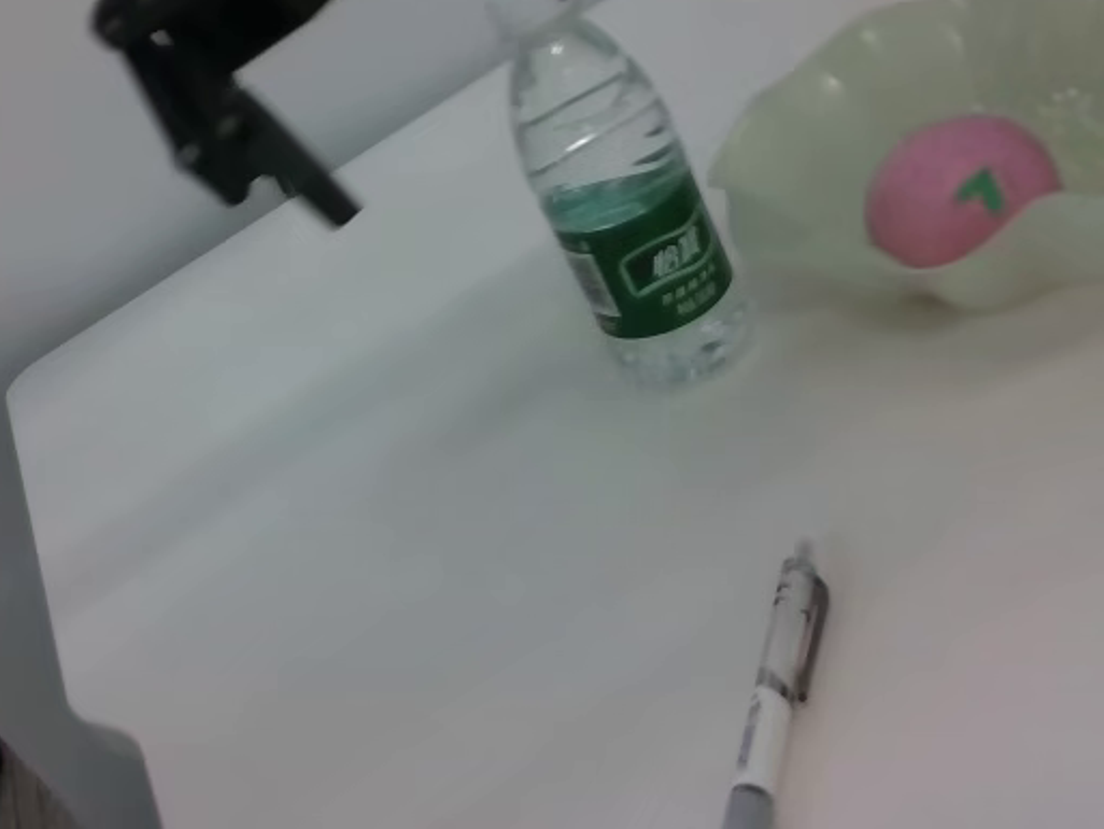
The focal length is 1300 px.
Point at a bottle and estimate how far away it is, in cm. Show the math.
Position in the image: (603, 160)
Edges: (540, 205), (676, 139)
Span in pixels = √((676 - 540)² + (205 - 139)²) = 151 px
Actual span ≈ 5.6 cm
Distance = focal length · actual span / span in pixels = 1300 · 5.6 / 151 = 48.2 cm
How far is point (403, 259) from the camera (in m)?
0.76
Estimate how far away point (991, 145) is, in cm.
47.2
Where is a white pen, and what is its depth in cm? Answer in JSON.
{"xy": [799, 601], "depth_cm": 40.1}
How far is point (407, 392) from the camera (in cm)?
63.1
